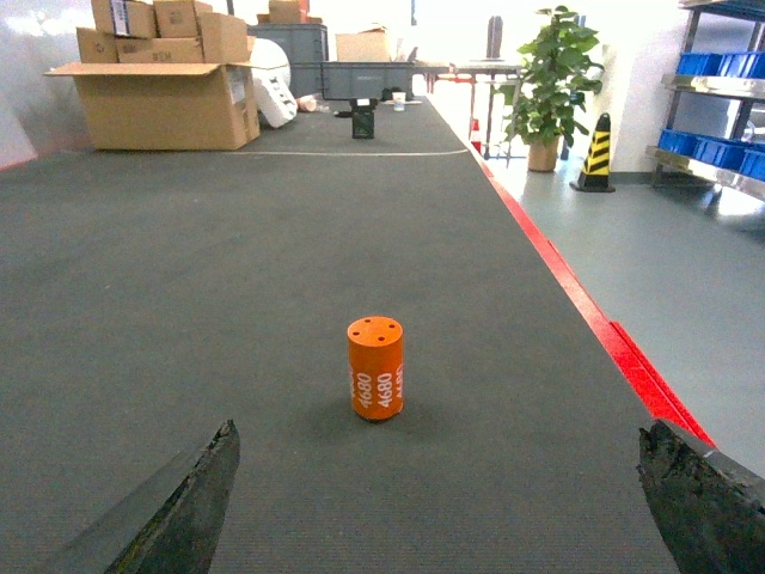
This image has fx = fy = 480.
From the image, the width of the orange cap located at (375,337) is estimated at 4.2cm.
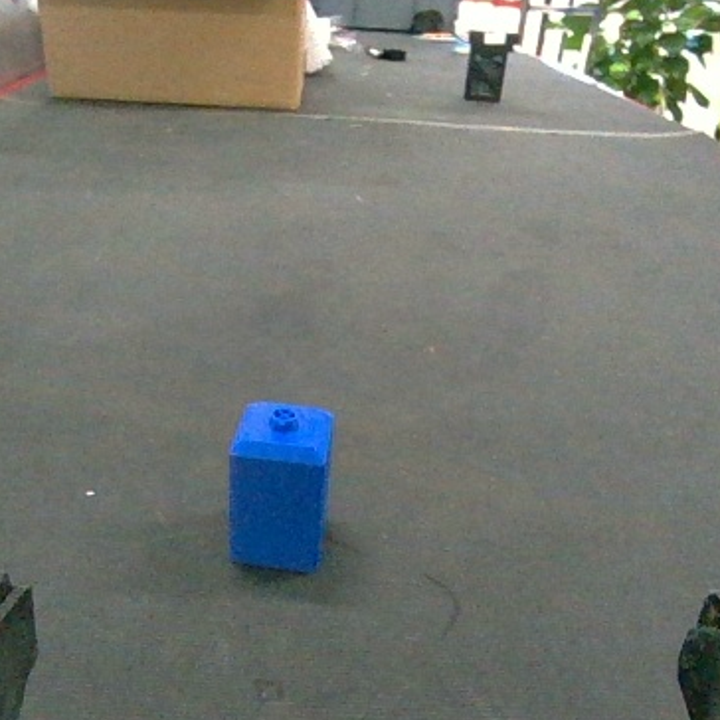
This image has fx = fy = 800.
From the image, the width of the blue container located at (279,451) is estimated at 4.6cm.
